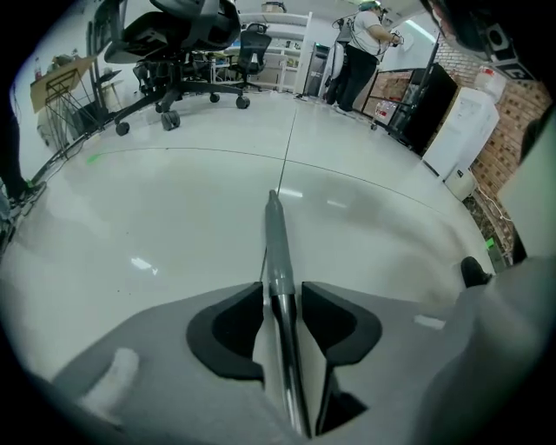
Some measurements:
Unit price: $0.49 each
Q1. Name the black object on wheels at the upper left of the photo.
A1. An office chair

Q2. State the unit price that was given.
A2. The unit price is $0.49 each.

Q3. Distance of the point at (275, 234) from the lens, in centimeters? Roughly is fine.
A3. 12

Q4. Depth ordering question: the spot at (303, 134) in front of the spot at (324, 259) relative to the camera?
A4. no

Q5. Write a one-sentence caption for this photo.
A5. A gripper holds a slim grey and silver object above a glossy pale floor in a room with office chairs and a brick wall.

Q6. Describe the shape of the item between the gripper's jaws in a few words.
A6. Long, thin and tapered

